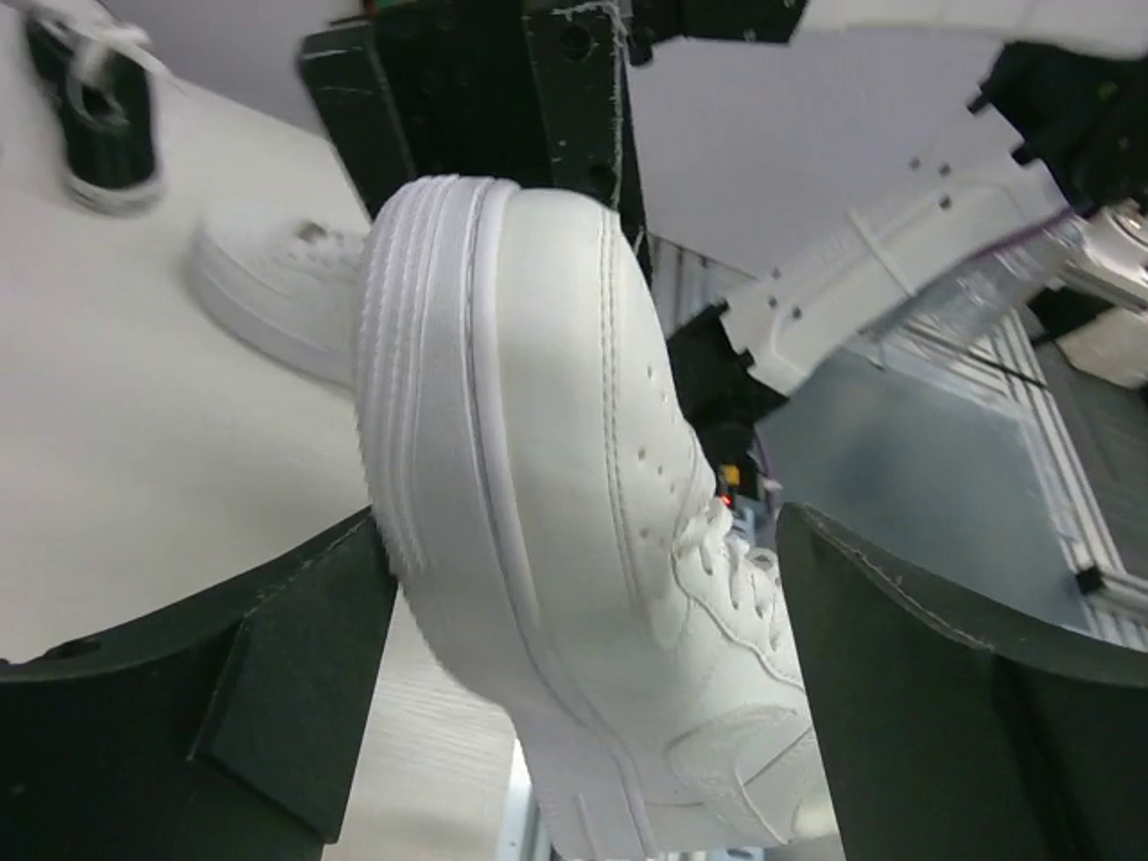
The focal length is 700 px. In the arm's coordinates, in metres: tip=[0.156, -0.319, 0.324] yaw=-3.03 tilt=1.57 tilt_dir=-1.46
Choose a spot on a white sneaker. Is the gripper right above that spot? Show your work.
White sneaker: pixel (580, 582)
Spot straight below the gripper: (587, 521)
Offset right in the image ≈ 0.000 m
Offset up in the image ≈ -0.013 m
Image right, in the arm's axes = (cos(yaw), sin(yaw)) = (cos(-3.03), sin(-3.03)) = (-0.994, -0.111)
Image up, in the arm's axes = (-sin(yaw), cos(yaw)) = (0.111, -0.994)
Move = offset right × image right + offset up × image up = 0.000 × (-0.994, -0.111) + (-0.013) × (0.111, -0.994) = (-0.001, 0.013) m
Target = tip + move = (0.156, -0.319) + (-0.001, 0.013) = (0.155, -0.306) m
Distance to move = √((-0.001)² + 0.013²) = 0.013 m
Lined up (within 0.02 m)? 0.013 < 0.02, so yes
